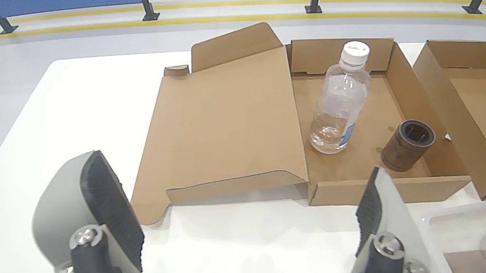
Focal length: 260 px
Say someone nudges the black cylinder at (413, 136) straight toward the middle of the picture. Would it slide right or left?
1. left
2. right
1. left
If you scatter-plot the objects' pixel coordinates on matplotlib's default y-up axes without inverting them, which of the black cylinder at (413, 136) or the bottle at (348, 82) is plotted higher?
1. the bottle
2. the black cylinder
2. the black cylinder
